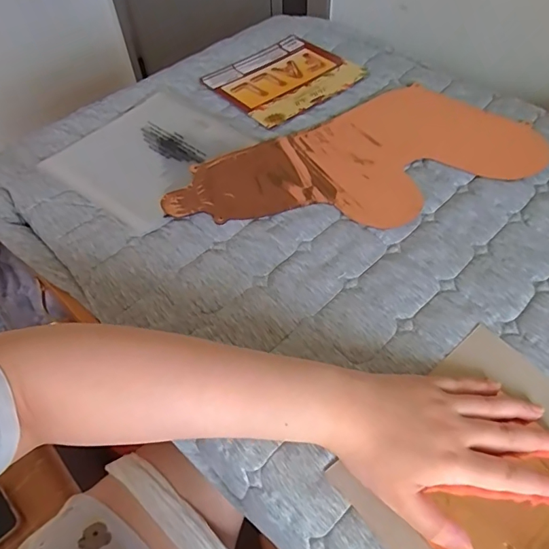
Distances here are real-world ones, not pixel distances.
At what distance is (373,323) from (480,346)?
93mm

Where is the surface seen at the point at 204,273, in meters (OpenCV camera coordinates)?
(-0.071, -0.001, 0.447)

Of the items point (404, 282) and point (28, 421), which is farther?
point (404, 282)

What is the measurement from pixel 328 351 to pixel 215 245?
170 millimetres

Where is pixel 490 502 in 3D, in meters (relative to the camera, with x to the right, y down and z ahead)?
(0.153, 0.161, 0.311)

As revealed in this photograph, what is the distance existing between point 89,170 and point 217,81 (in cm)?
24.8

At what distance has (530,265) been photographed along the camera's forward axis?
44.0 cm

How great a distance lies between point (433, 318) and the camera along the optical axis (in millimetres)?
408

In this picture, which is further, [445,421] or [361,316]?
[361,316]

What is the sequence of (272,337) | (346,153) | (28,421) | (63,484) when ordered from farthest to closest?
(63,484), (346,153), (272,337), (28,421)

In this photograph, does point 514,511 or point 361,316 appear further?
point 361,316

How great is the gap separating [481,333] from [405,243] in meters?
0.120

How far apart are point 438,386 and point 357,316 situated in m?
0.096

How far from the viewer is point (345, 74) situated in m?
0.662

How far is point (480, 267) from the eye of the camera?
441 millimetres

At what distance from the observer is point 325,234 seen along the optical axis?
476 millimetres

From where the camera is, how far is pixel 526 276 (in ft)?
1.420

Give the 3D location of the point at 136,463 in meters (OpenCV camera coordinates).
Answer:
(-0.170, 0.234, 0.545)

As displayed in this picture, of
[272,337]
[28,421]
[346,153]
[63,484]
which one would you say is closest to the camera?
[28,421]

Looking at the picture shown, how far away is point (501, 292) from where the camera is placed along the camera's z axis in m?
0.421

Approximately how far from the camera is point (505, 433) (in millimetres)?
328

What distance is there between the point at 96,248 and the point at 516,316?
0.421m

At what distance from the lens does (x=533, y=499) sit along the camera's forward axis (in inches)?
12.20
